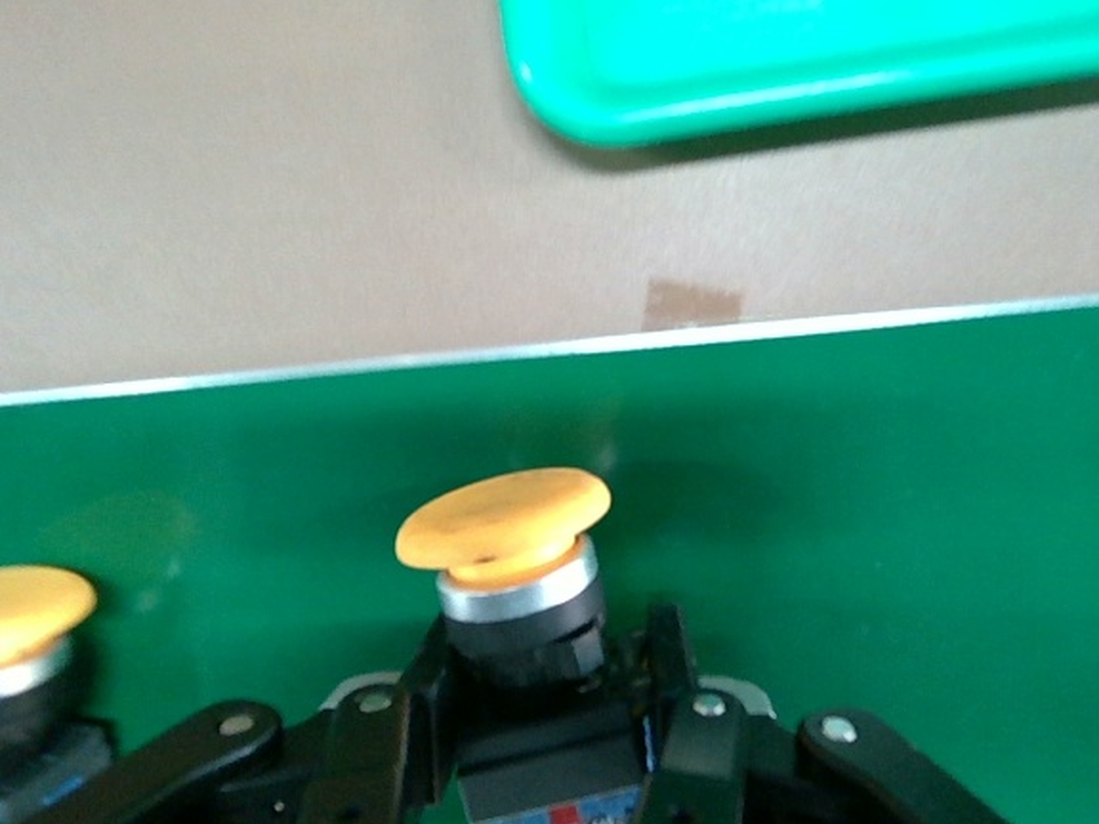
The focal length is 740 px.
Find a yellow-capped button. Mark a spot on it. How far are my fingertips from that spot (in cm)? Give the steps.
Where the fingertips would meet: pixel (566, 647), depth ≈ 16.4 cm
Yellow-capped button: pixel (44, 599), depth ≈ 16.6 cm
Ahead = object depth - fingertip depth = 16.6 - 16.4 = 0.2 cm
Right of the fingertips ≈ -11.8 cm
Down from the fingertips ≈ -1.0 cm
Straight-line distance = sqrt(ahead^2 + right^2 + down^2) = sqrt(0.2^2 + (-11.8)^2 + (-1.0)^2) = 11.8 cm
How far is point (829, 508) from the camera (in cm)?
15.9
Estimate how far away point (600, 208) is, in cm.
22.9
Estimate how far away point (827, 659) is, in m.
0.16
